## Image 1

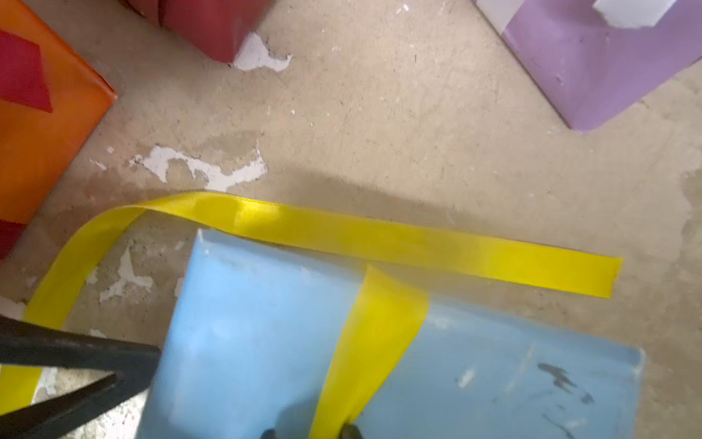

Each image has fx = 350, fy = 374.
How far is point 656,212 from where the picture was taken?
~19.7 cm

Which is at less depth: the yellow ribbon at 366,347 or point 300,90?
the yellow ribbon at 366,347

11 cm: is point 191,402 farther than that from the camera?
no

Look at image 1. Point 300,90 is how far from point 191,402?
~14.5 cm

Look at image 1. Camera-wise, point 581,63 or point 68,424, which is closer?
point 68,424

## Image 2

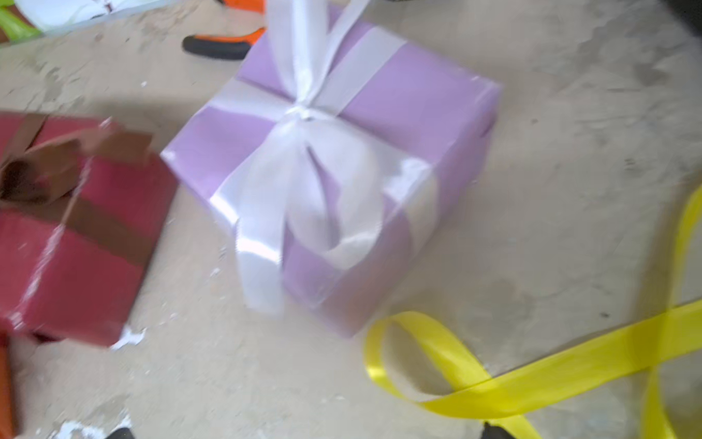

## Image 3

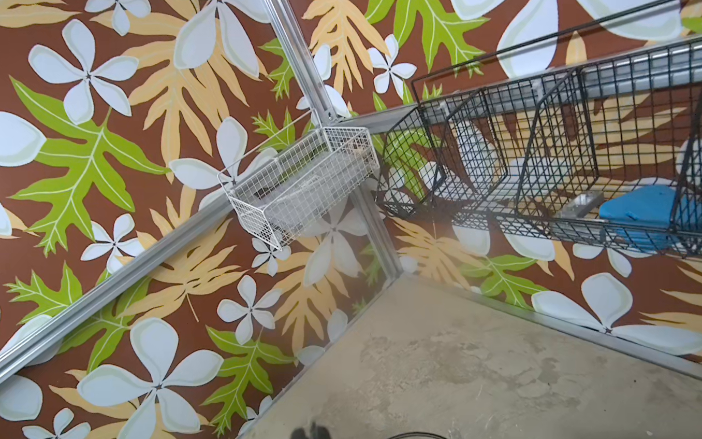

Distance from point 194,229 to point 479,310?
~58.5 cm

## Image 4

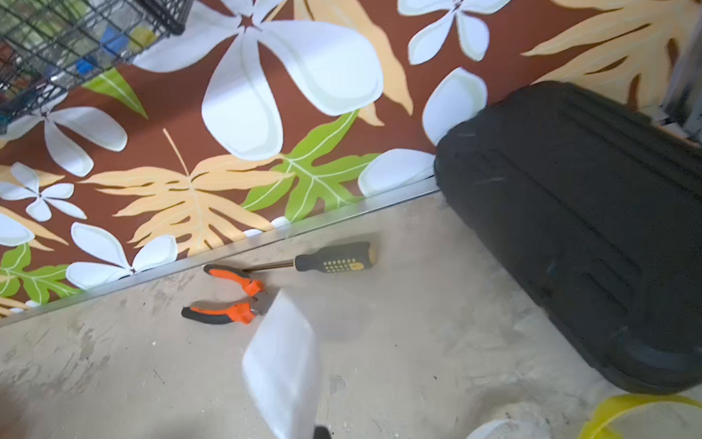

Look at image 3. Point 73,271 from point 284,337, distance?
~45.9 cm

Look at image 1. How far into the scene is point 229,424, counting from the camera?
~8.2 cm

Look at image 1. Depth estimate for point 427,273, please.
~17.5 cm

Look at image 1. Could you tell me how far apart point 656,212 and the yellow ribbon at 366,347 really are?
~18.6 cm

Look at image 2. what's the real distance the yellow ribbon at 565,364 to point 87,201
~29.2 cm

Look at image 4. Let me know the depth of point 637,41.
~37.2 cm

